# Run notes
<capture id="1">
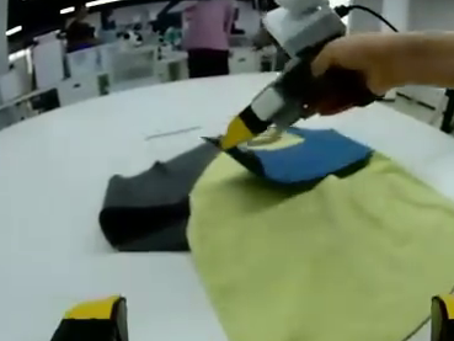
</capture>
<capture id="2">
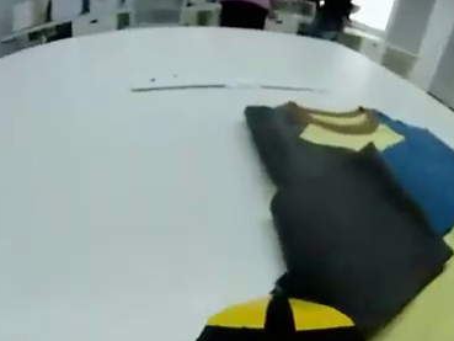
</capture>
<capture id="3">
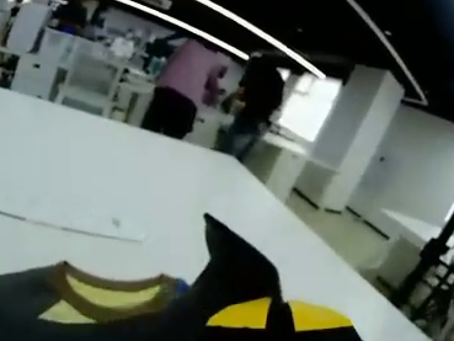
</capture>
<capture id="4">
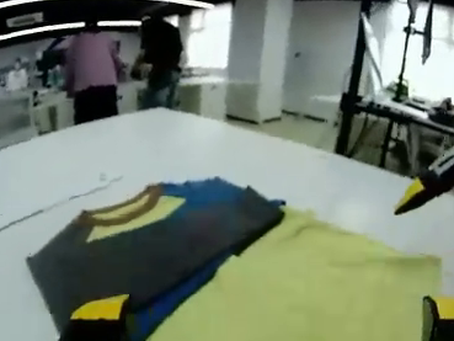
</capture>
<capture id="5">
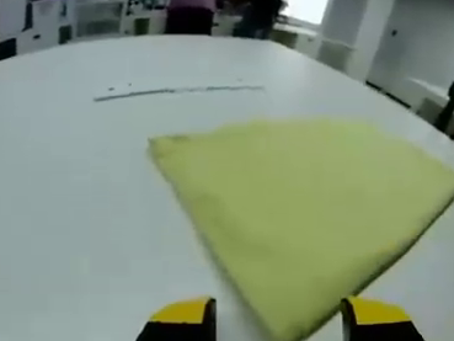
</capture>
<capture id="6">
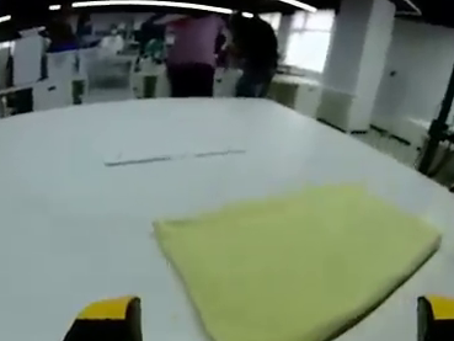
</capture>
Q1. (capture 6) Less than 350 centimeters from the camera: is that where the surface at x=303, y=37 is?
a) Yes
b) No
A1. b

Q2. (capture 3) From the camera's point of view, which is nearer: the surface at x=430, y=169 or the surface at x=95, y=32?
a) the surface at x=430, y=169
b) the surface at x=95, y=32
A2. b

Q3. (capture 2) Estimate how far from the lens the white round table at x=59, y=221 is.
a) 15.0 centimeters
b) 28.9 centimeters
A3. a

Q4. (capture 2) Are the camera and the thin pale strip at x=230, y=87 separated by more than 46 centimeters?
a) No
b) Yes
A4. a

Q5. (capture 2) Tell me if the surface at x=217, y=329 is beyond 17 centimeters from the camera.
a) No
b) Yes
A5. a

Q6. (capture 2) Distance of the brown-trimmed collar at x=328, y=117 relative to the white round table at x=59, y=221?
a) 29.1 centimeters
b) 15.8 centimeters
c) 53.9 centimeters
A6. a

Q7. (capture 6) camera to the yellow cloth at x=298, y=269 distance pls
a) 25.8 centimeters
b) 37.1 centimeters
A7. a

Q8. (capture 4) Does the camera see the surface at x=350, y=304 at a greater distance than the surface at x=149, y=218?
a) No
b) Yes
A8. a

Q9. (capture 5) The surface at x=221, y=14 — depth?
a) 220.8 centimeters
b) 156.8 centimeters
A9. a

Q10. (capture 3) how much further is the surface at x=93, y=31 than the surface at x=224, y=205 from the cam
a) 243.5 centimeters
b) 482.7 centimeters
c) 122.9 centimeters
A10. a

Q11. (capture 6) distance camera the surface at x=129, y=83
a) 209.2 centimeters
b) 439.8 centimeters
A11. a

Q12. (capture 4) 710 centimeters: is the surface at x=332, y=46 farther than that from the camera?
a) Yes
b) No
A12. b

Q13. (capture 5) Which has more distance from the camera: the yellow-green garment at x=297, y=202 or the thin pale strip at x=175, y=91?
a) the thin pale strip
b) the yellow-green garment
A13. a

